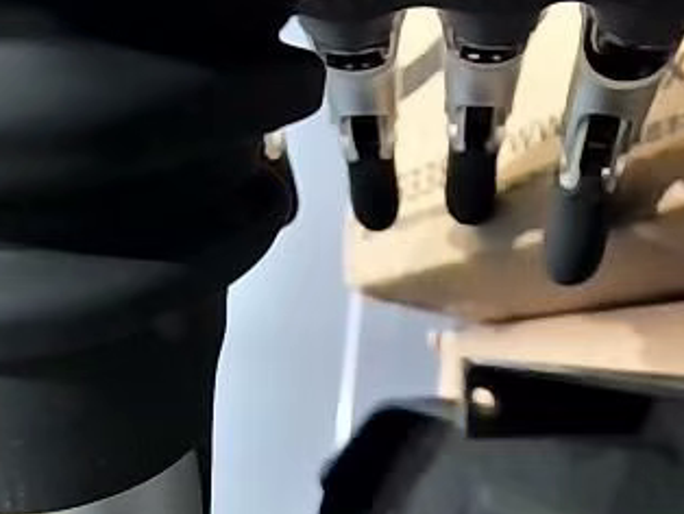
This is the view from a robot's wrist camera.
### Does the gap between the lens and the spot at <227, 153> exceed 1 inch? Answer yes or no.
Yes

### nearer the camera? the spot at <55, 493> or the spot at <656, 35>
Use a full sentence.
Looking at the spot at <55, 493> and the spot at <656, 35>, the camera sits closer to the spot at <55, 493>.

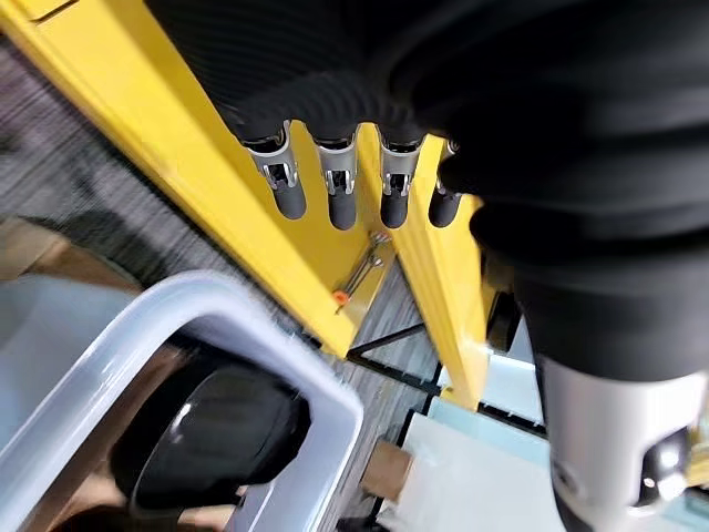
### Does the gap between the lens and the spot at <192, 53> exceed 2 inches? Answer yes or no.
Yes

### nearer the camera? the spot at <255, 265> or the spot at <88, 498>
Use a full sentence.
Looking at the spot at <255, 265> and the spot at <88, 498>, the camera sits closer to the spot at <88, 498>.

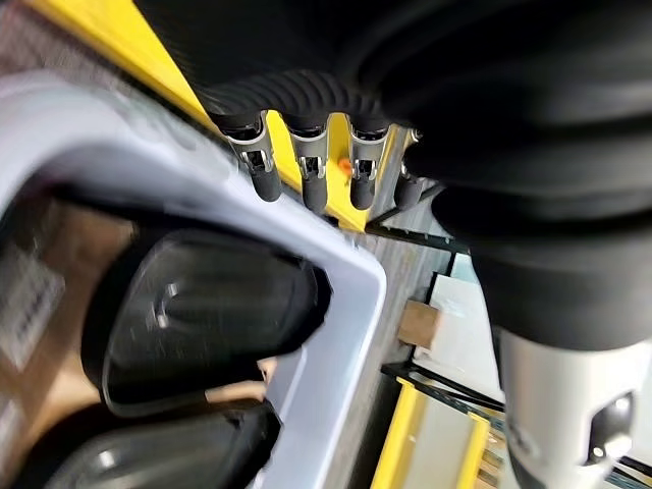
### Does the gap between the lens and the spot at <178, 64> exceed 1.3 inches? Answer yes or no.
Yes

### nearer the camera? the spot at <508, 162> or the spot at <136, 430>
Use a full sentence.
Looking at the spot at <508, 162> and the spot at <136, 430>, the camera sits closer to the spot at <508, 162>.

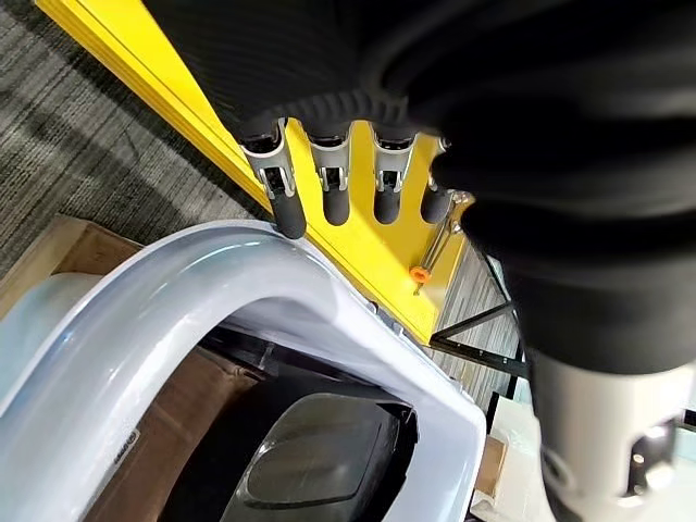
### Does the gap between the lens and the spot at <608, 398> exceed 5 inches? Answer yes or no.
No

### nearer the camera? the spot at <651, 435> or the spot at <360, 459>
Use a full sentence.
Looking at the spot at <651, 435> and the spot at <360, 459>, the camera sits closer to the spot at <651, 435>.

